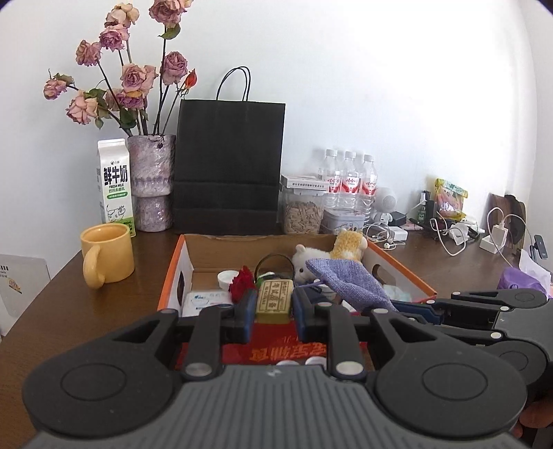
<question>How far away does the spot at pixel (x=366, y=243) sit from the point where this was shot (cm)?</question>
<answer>~42.8 cm</answer>
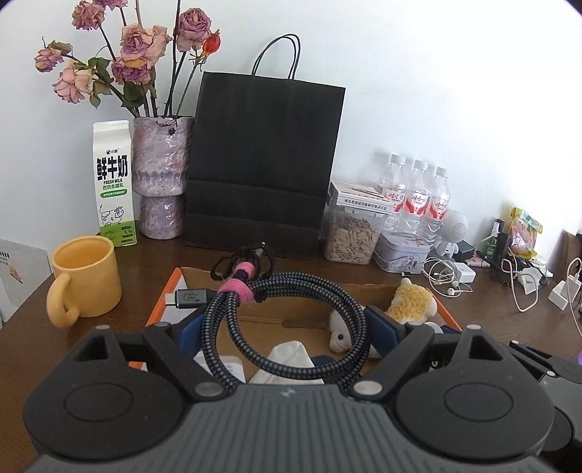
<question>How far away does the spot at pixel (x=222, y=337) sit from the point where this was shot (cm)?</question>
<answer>~30.4 cm</answer>
